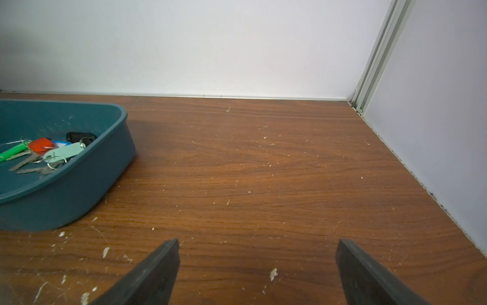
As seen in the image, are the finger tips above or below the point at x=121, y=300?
above

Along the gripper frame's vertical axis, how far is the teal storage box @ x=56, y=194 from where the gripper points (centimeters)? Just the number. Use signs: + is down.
2.2

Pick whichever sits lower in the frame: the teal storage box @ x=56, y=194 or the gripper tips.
the gripper tips

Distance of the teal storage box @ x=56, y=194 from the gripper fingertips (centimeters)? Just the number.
20.5

